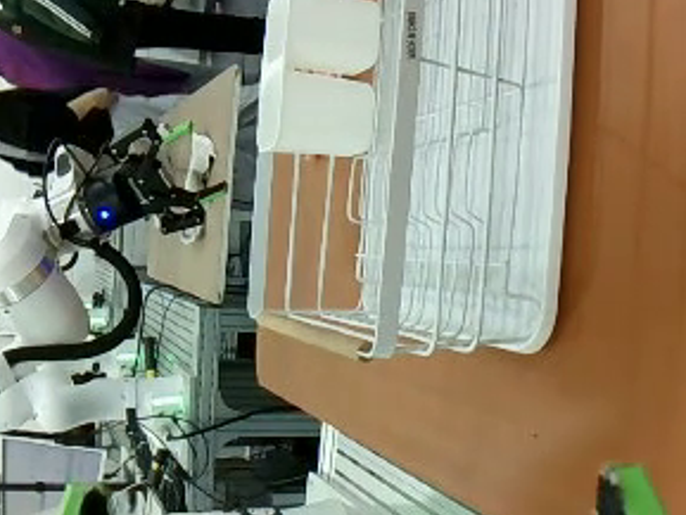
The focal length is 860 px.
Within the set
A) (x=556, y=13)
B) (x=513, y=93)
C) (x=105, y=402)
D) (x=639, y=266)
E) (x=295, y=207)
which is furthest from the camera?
(x=105, y=402)

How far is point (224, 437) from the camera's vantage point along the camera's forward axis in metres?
2.080

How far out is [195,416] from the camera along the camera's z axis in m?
2.016

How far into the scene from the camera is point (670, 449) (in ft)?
1.617

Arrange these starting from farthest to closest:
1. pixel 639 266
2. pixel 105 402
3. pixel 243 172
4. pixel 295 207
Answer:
1. pixel 105 402
2. pixel 243 172
3. pixel 295 207
4. pixel 639 266

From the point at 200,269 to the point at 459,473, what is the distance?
1397 mm

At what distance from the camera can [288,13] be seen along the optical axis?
0.741 meters

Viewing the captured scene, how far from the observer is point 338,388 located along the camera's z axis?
102.7cm

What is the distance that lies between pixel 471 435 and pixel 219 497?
1687 millimetres

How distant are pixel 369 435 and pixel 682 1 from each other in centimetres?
58.6

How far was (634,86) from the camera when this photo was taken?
0.557 m

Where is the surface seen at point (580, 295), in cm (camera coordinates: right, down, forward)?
(17.0, 2.7, 59.9)

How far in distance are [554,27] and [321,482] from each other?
79.9 cm

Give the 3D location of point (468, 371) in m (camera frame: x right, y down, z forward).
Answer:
(0.109, 0.099, 0.739)

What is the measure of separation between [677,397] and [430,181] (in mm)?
383

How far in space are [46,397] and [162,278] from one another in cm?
47.4

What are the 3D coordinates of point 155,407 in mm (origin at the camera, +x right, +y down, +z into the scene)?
(-495, 391, 2203)

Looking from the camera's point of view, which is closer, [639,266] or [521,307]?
[639,266]

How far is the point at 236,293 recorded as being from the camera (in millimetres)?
2023

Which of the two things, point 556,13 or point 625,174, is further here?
point 556,13

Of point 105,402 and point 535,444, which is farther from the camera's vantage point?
point 105,402

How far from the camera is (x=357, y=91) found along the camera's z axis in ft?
2.499

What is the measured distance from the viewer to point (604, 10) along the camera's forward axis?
1.953ft
